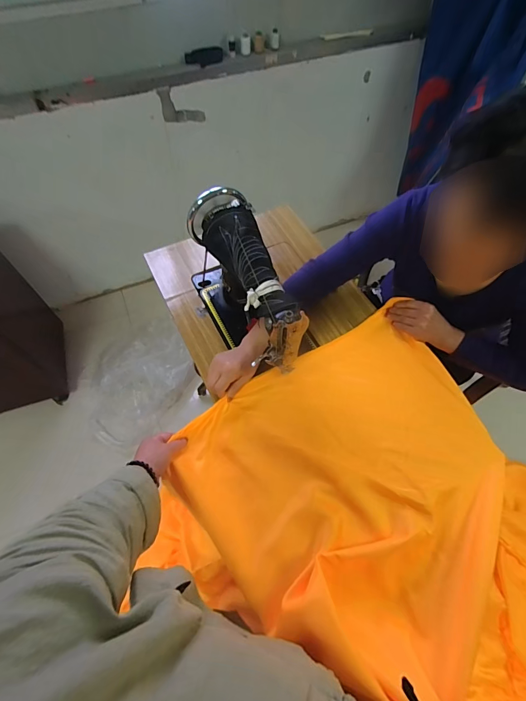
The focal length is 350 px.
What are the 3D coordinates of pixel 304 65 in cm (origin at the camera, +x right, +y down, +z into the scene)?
(15.8, -106.9, 130.0)

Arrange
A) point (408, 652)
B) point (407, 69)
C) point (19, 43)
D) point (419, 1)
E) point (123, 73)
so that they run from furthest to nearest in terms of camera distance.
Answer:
point (407, 69) > point (419, 1) > point (123, 73) > point (19, 43) > point (408, 652)

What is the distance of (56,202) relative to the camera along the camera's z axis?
4.287ft

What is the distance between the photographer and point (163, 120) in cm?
125.2

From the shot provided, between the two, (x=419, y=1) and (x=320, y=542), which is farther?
(x=419, y=1)

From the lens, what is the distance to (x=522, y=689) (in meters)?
0.975

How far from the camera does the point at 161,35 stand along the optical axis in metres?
1.106

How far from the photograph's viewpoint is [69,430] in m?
1.383

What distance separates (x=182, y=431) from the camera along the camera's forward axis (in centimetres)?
63.6

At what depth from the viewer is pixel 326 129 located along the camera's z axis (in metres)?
1.517

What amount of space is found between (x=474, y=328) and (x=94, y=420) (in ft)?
4.338

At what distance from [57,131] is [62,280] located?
0.599m

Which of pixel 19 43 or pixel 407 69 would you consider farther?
pixel 407 69

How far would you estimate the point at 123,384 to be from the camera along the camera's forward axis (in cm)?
140.7

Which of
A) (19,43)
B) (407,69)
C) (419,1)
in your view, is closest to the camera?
(19,43)

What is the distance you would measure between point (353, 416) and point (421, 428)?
0.418 ft

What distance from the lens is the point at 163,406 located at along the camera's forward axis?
1.385 metres

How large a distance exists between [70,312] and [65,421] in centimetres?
51.5

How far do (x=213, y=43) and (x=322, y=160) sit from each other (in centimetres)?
64.3

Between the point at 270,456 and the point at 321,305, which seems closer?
the point at 270,456

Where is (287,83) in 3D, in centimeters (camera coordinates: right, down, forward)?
(9.4, -101.9, 132.1)

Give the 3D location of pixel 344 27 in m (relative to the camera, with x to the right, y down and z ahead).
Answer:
(0.294, -1.166, 1.249)

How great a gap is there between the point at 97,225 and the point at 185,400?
0.815 meters
